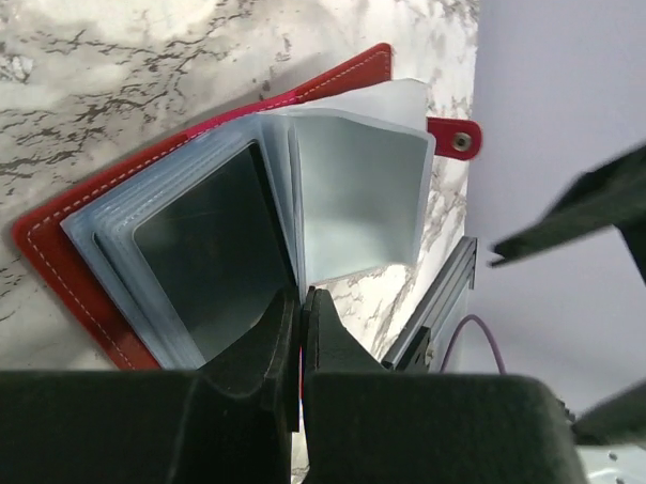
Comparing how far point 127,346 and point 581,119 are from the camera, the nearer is point 127,346.
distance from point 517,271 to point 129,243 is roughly 603 mm
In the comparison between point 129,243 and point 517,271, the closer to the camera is point 129,243.
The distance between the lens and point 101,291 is 131 mm.
